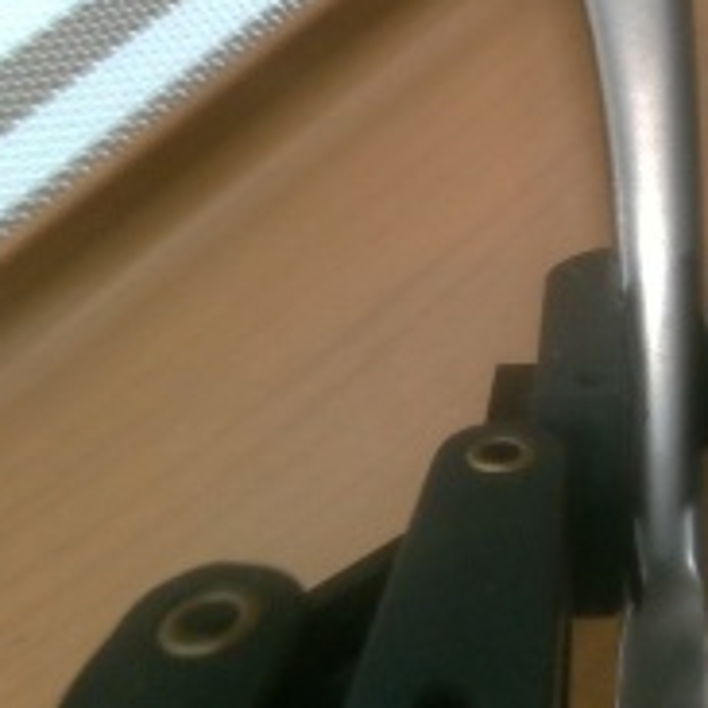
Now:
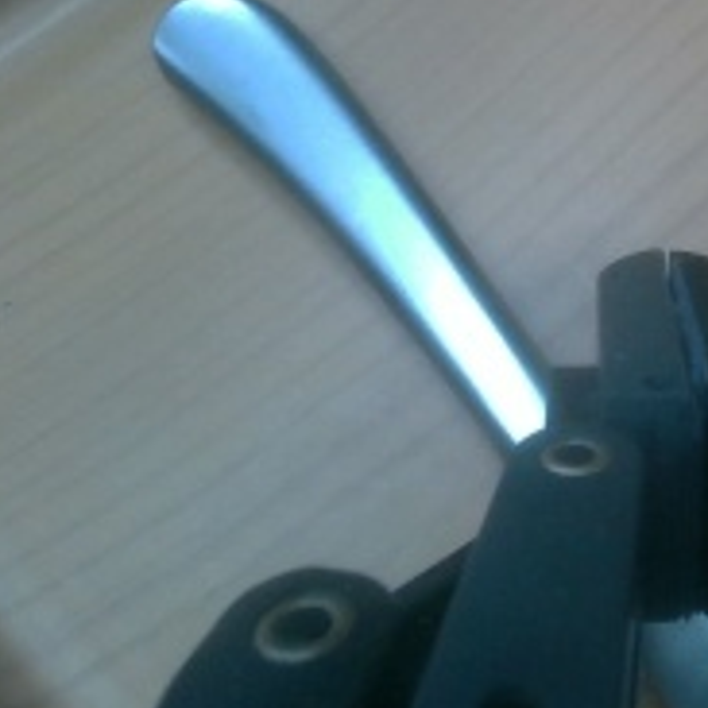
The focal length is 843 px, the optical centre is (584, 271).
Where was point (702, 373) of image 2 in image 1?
on the gripper
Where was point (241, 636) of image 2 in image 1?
on the gripper
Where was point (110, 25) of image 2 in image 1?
[118, 336]
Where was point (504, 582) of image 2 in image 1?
on the gripper
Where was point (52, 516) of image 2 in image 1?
out of view
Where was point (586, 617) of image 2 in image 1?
on the gripper
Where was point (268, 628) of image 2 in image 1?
on the gripper
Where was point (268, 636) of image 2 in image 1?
on the gripper
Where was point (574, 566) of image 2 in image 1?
on the gripper
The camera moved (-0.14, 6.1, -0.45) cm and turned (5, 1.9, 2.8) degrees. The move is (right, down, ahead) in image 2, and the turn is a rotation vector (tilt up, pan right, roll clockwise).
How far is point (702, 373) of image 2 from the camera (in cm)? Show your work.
In image 1: it moves with the camera, so can't triangulate
Depth ≈ 7.7 cm
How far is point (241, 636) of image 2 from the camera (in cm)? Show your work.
In image 1: it moves with the camera, so can't triangulate
Depth ≈ 5.3 cm
